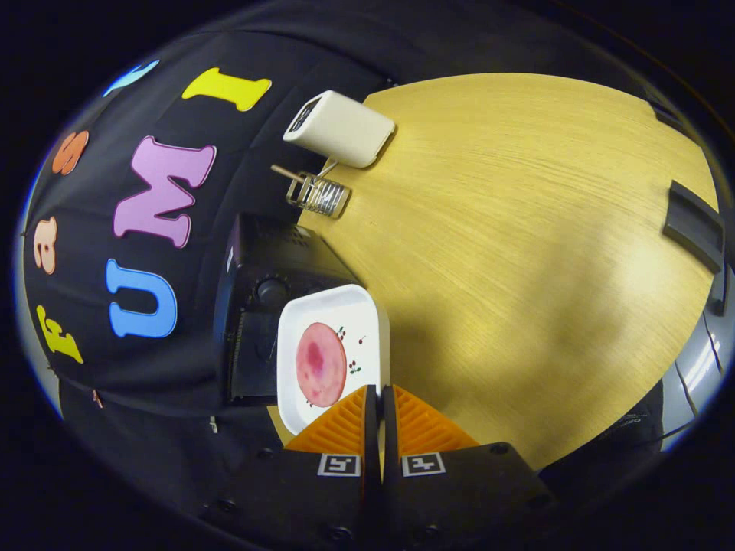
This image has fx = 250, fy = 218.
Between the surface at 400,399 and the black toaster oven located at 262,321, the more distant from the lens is the black toaster oven located at 262,321.
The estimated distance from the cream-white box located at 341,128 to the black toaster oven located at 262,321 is 0.366 metres.
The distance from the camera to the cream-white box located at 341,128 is 0.355 metres.
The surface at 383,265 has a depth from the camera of 0.357 metres.
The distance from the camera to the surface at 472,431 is 0.185 metres.
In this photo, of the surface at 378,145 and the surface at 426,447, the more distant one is the surface at 378,145.
